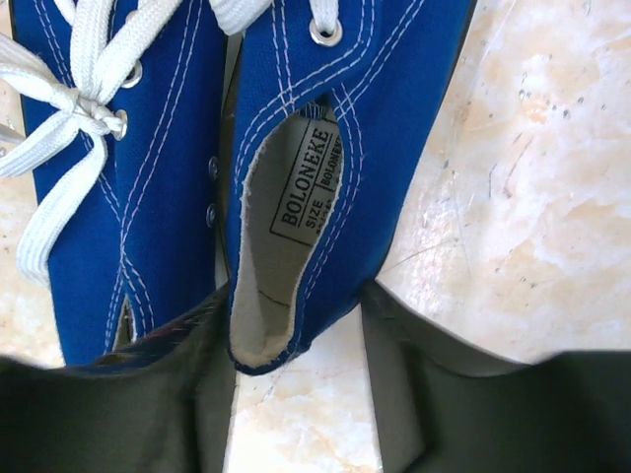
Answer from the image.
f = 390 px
Operator: What is the depth value of the spot at 539,65?
Options: 14 in | 6 in
Robot: 6 in
Operator: What is the depth value of the spot at 427,267?
Options: 7 in | 27 in | 14 in
Robot: 7 in
Operator: What is the depth value of the spot at 268,76, in inches? No need to be exact.
Robot: 4 in.
Operator: What is the depth value of the spot at 421,141?
Options: 5 in | 9 in | 2 in | 3 in
Robot: 5 in
